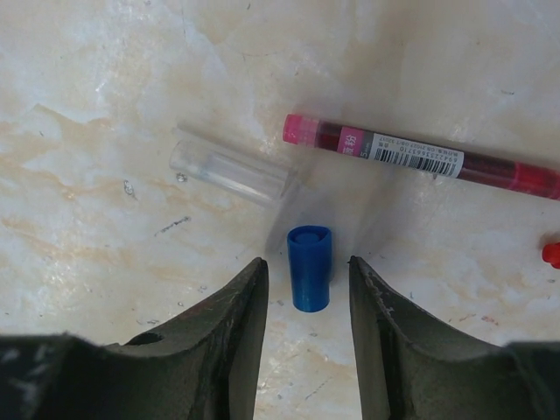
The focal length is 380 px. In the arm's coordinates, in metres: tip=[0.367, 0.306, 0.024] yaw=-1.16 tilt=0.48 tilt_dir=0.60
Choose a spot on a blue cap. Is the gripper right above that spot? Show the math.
Blue cap: at (309, 238)
Spot straight below the gripper: (308, 264)
Offset right in the picture ~ 0.001 m
Offset up in the picture ~ 0.014 m
Picture right, in the arm's axes = (cos(yaw), sin(yaw)) = (cos(-1.16), sin(-1.16)) = (0.399, -0.917)
Picture up, in the arm's axes = (-sin(yaw), cos(yaw)) = (0.917, 0.399)
Move = offset right * picture right + offset up * picture up = 0.001 * (0.399, -0.917) + 0.014 * (0.917, 0.399) = (0.013, 0.005) m
Target = tip + move = (0.367, 0.306) + (0.013, 0.005) = (0.380, 0.311) m
Distance to move = sqrt(0.013**2 + 0.005**2) = 0.014 m
Lined up (within 0.02 m)? 0.014 < 0.02, so yes
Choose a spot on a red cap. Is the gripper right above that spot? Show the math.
Red cap: at (556, 251)
Spot straight below the gripper: (308, 264)
Offset right in the picture ~ 0.090 m
Offset up in the picture ~ 0.013 m
Picture right, in the arm's axes = (cos(yaw), sin(yaw)) = (cos(-1.16), sin(-1.16)) = (0.399, -0.917)
Picture up, in the arm's axes = (-sin(yaw), cos(yaw)) = (0.917, 0.399)
Move = offset right * picture right + offset up * picture up = 0.090 * (0.399, -0.917) + 0.013 * (0.917, 0.399) = (0.048, -0.077) m
Target = tip + move = (0.367, 0.306) + (0.048, -0.077) = (0.415, 0.229) m
Distance to move = sqrt(0.048**2 + (-0.077)**2) = 0.091 m
Lined up (within 0.02 m)? 0.091 >= 0.02, so no
